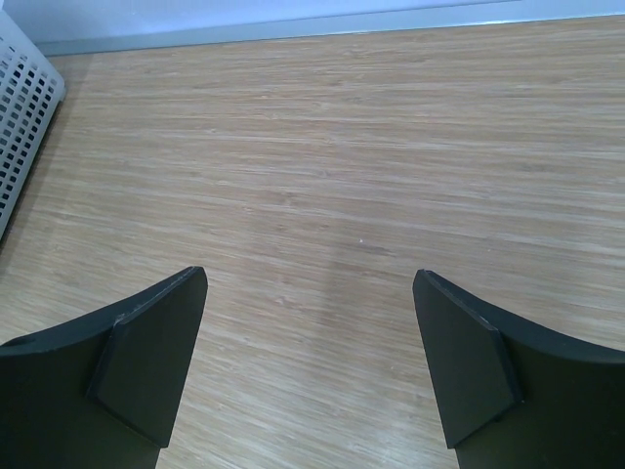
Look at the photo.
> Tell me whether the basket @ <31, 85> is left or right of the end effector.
left
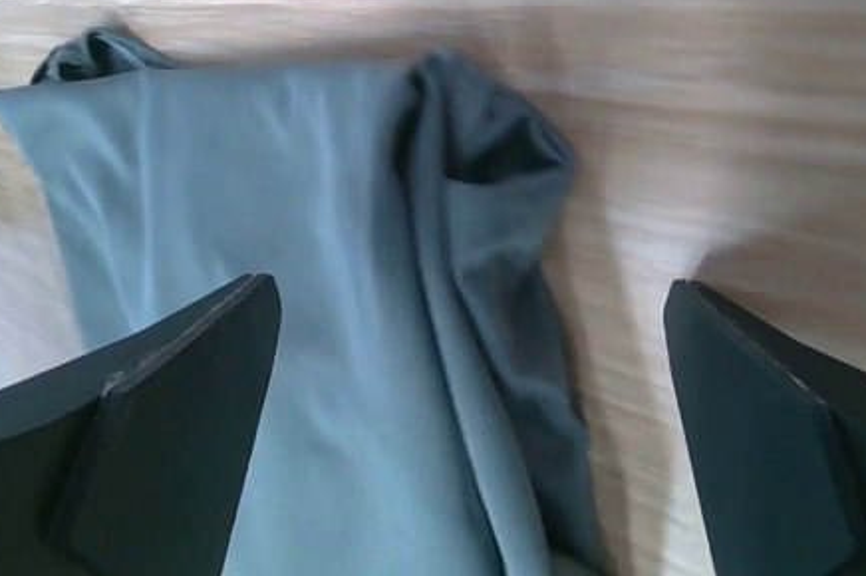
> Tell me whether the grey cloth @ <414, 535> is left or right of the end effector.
left
